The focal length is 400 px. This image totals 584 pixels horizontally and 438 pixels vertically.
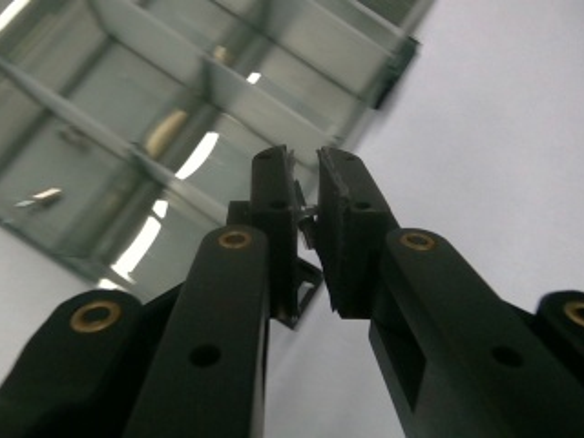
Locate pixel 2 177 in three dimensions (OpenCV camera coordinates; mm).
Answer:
(-132, -19, 176)

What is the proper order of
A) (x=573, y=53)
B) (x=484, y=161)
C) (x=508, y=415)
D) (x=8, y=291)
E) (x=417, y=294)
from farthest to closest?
(x=573, y=53), (x=484, y=161), (x=8, y=291), (x=417, y=294), (x=508, y=415)

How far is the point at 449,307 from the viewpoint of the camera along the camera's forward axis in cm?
6.4

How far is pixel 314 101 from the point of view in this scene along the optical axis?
0.684 feet

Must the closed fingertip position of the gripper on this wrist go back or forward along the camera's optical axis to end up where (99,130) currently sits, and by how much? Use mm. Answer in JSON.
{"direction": "forward", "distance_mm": 44}

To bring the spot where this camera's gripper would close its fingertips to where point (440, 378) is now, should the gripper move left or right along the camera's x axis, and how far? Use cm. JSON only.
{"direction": "right", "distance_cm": 2.1}

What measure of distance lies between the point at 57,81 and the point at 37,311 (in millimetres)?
108

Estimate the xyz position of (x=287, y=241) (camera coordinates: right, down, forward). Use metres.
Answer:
(-0.001, 0.005, 0.089)

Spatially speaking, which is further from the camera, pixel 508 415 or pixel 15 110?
pixel 15 110

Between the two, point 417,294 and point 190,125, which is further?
point 190,125

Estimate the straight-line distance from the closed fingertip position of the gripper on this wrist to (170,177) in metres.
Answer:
0.069

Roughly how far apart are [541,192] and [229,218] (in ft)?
0.658

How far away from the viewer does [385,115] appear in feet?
0.703

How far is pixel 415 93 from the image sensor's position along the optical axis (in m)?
0.219

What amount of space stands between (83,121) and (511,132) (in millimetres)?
221

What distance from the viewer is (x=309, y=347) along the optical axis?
0.188 meters

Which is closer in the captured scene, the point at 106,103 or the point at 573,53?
the point at 106,103

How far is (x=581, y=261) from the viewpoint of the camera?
0.727 ft

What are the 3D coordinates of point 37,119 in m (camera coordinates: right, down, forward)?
(-0.120, -0.047, 0.182)

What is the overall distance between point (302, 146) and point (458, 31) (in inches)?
5.05

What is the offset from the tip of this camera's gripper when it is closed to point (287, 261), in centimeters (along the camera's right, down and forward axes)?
(-0.3, 1.4, -1.8)

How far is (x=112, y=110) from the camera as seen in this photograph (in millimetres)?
189

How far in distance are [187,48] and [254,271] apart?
0.126 m

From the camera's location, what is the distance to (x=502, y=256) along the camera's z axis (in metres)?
0.213

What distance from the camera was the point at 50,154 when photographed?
0.181 m

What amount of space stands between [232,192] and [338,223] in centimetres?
11.2

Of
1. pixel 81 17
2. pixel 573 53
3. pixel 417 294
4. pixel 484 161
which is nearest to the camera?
pixel 417 294
